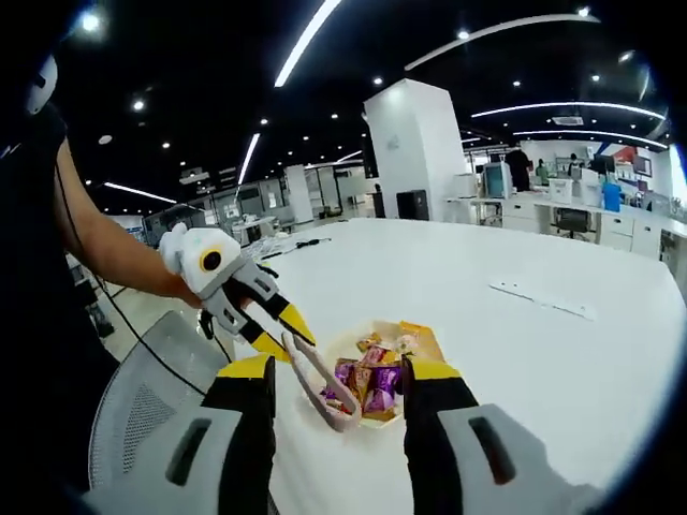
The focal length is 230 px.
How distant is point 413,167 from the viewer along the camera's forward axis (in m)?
2.801

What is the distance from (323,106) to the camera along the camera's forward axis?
11.211ft

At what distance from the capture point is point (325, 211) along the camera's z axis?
5.729m

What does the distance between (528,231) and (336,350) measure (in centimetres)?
237.8

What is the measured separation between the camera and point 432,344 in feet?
1.014

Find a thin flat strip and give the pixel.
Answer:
(537, 300)

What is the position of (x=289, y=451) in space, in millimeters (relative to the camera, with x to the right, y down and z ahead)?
(-63, 234, 197)

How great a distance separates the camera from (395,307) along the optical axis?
490 millimetres

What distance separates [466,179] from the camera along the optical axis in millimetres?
2264

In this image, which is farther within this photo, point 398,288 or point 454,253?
point 454,253

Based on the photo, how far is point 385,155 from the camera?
10.371ft

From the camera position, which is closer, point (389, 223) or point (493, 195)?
point (389, 223)

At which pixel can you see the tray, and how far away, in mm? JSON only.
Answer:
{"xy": [421, 341], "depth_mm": 324}

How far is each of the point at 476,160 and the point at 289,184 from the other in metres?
5.378

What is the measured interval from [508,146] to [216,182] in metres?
8.379

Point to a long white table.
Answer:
(537, 354)

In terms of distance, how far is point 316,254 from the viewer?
105.3 cm

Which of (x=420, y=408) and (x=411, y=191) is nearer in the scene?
(x=420, y=408)

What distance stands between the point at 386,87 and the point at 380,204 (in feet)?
6.666

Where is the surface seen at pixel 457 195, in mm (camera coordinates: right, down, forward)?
(1460, -794, 2487)
